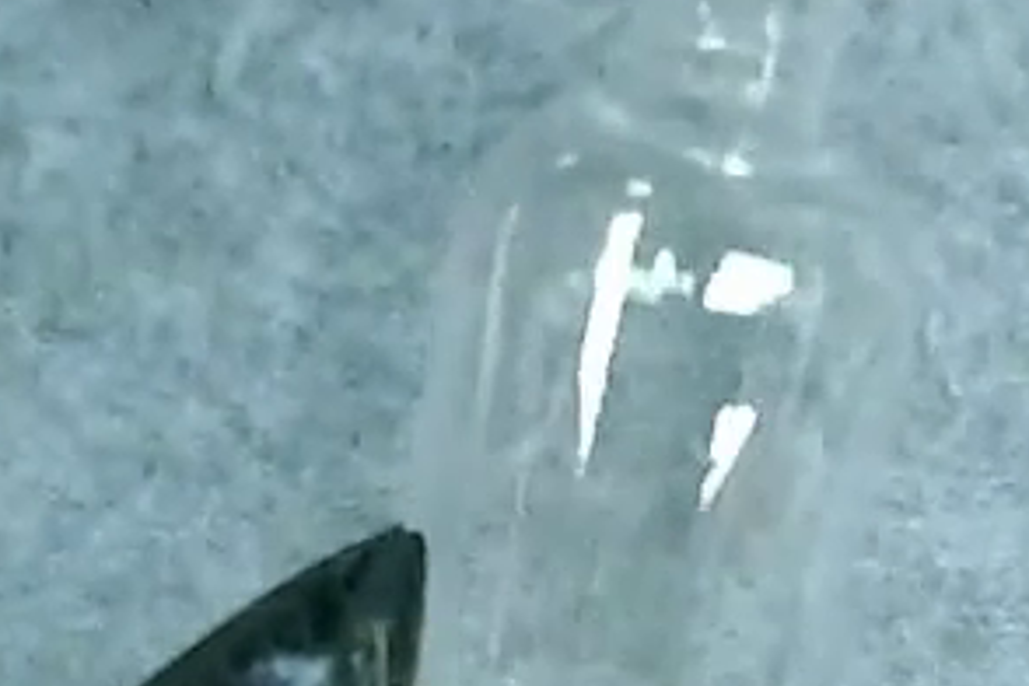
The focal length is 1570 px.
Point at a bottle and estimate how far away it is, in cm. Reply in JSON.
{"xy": [670, 320], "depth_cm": 16.1}
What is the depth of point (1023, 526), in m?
0.169
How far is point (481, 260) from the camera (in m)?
0.159
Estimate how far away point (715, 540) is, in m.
0.170
